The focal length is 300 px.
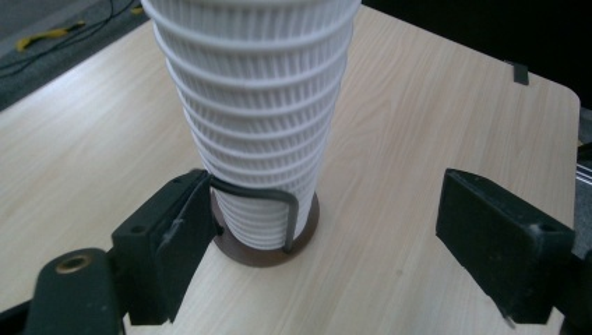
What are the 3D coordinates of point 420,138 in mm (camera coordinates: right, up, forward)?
(153, 36, 372)

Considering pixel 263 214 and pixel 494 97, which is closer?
pixel 263 214

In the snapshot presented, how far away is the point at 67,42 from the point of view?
1.332 metres

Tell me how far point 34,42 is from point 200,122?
1685 mm

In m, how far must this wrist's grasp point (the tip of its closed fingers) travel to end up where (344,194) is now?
0.212

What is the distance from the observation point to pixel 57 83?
362mm

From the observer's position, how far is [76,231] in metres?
0.274

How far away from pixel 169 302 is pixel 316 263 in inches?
8.77

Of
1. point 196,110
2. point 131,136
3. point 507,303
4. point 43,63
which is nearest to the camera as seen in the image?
point 507,303

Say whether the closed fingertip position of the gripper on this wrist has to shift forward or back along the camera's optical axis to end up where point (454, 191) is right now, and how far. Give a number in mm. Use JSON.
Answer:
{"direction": "back", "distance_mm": 36}

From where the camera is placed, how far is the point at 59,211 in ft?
0.925

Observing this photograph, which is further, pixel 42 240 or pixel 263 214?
pixel 42 240

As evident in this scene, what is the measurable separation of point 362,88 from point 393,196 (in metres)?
0.161

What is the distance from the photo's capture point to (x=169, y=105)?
363 mm

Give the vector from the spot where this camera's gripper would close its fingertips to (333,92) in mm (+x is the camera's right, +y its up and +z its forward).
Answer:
(7, 41, 23)

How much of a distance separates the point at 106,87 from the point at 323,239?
1.036 feet

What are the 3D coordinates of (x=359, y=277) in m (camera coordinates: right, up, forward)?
(0.058, -0.100, 0.277)

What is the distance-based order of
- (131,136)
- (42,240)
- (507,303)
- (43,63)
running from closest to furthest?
(507,303) → (42,240) → (131,136) → (43,63)

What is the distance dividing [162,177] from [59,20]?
162.0 cm

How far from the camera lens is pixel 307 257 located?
0.925ft

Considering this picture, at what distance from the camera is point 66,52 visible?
1.297 metres

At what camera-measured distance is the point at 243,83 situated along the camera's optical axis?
0.110m

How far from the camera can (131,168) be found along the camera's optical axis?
31.3cm

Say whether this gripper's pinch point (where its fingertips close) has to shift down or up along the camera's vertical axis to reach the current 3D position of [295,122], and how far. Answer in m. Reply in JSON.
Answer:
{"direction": "up", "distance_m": 0.027}

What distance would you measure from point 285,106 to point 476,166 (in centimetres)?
32.0

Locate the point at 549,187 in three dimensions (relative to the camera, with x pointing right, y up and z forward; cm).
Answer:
(29.5, -2.3, 35.1)
